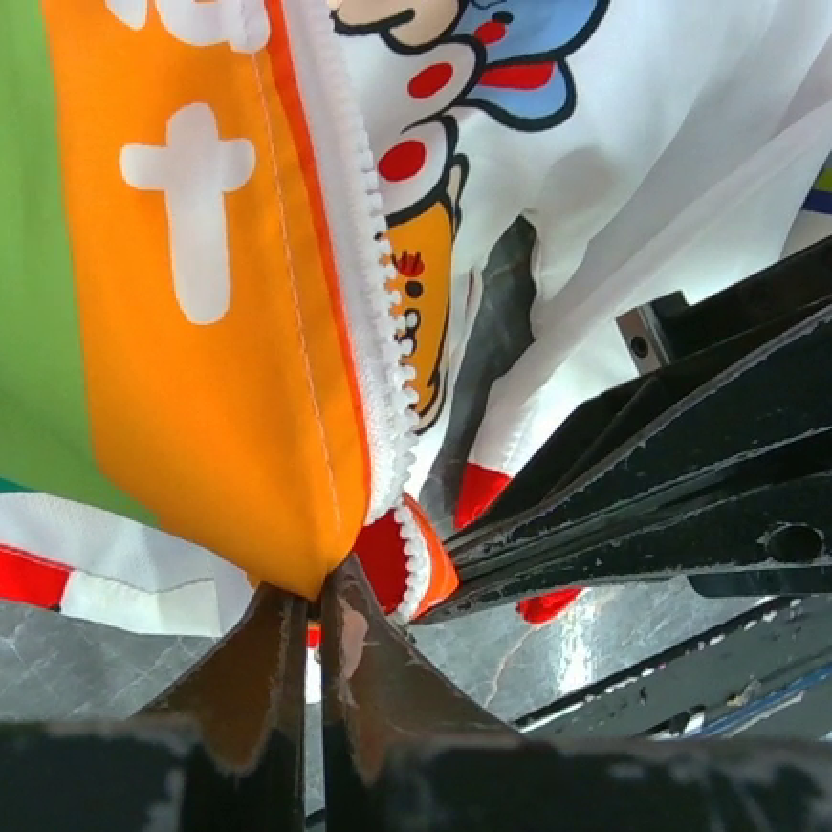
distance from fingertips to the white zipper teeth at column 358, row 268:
5.7 centimetres.
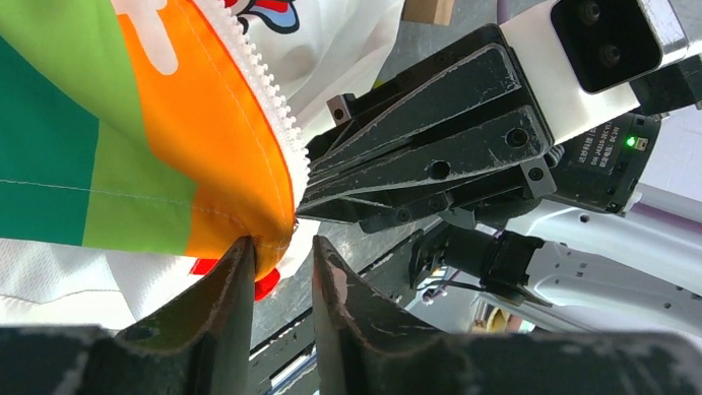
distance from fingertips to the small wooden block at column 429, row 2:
28.7 centimetres.
